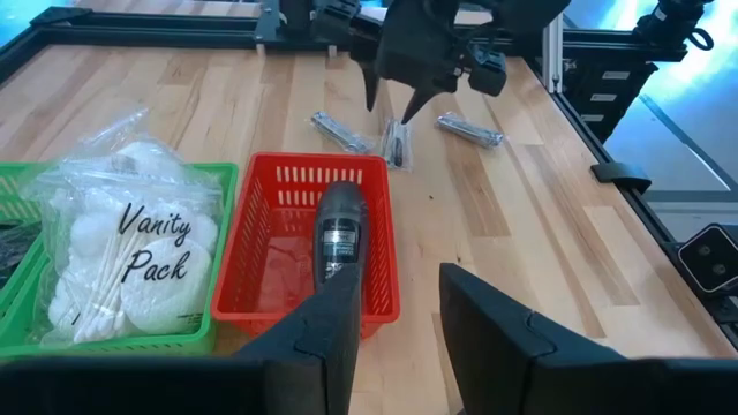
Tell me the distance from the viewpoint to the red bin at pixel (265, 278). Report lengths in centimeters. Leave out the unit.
30.1

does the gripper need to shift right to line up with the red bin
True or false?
false

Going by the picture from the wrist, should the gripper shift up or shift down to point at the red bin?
down

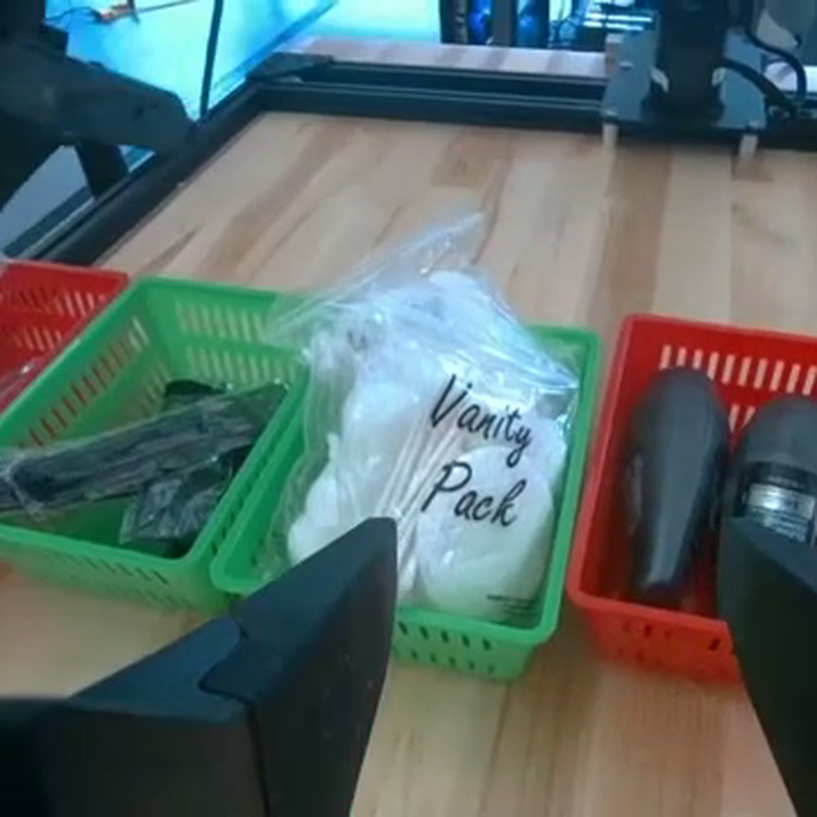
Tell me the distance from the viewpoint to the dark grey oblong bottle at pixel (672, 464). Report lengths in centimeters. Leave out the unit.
28.7

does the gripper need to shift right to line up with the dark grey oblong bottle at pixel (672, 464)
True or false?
true

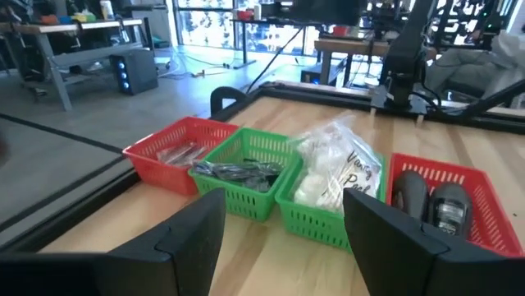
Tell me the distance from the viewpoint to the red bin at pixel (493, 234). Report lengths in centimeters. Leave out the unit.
27.0

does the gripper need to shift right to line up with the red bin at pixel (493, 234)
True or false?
true

